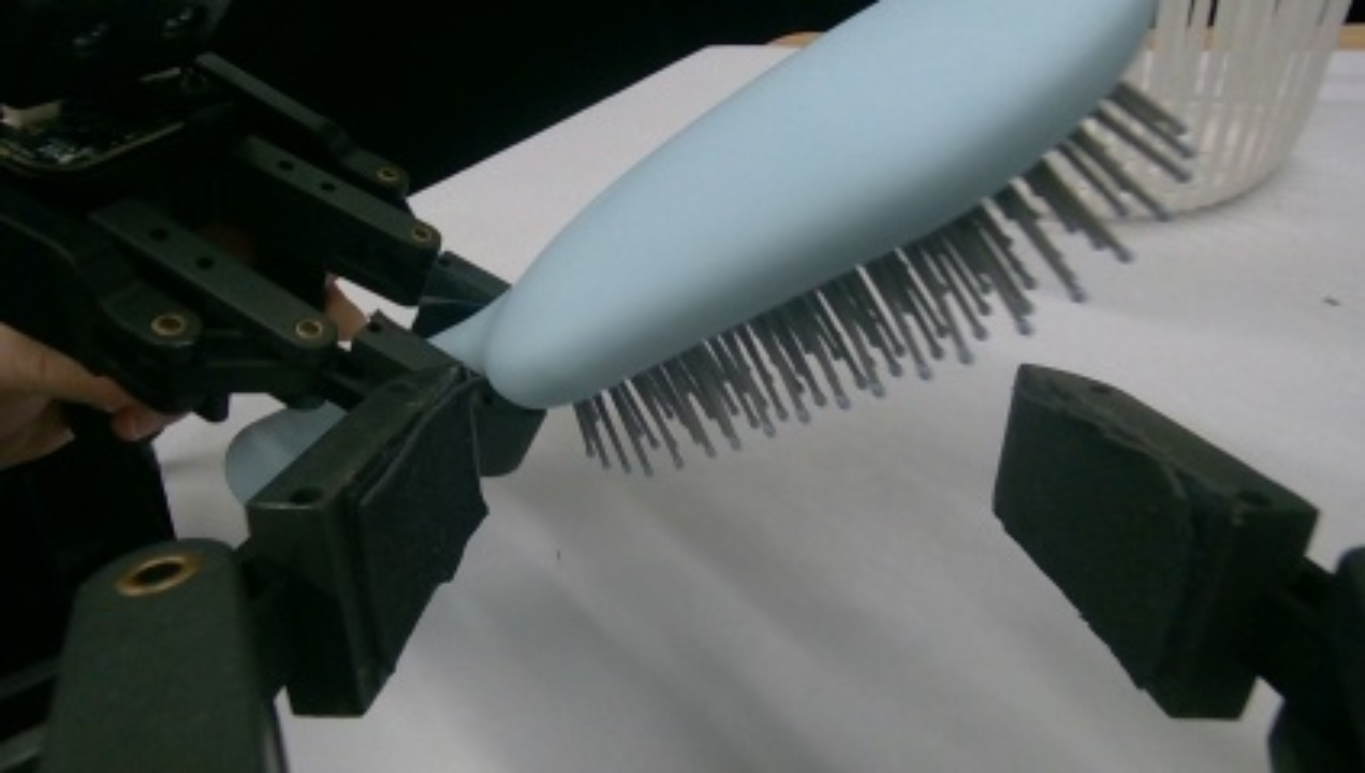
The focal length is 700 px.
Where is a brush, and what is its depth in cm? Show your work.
Pixel: (793, 259)
Endpoints: (568, 405), (1134, 52)
Apparent size = sqrt((1134 - 568)^2 + (405 - 52)^2) = 667 px
Real size ≈ 8.9 cm
Distance = focal length * real size / apparent size = 700 * 8.9 / 667 = 9.3 cm
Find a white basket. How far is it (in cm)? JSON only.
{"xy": [1231, 66], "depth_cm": 21.4}
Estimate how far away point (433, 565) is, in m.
0.081
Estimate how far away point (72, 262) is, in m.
0.120
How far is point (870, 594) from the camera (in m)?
0.165
